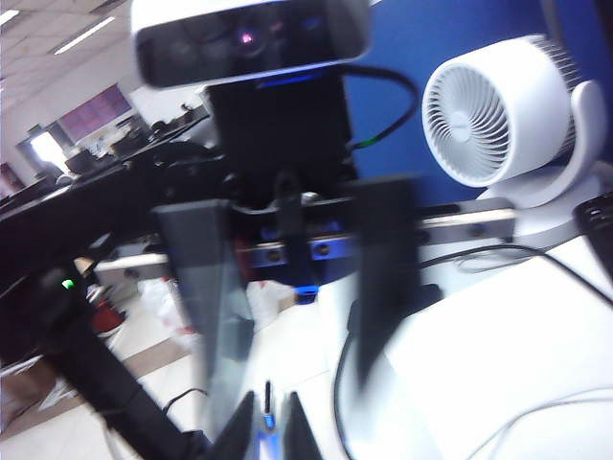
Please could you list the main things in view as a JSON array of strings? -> ["robotic equipment", "white device with rounded corners", "fan", "cables", "white surface", "blue panel", "ceiling lights", "floor"]
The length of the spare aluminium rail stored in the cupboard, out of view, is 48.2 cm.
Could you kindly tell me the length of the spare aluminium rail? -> 48.2 cm
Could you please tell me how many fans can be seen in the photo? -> There is one fan in the photo.
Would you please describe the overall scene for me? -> The view is tilted and shows a large indoor room with robotic equipment in the foreground, including dark metal parts and grey, finger-like pieces. To the right is a white surface with cables running across it, in front of a blue panel. The background on the left is blurry, with ceiling lights and a tiled floor.
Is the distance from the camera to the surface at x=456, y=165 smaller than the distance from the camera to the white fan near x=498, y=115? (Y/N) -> N
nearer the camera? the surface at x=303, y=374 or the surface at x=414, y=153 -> the surface at x=414, y=153
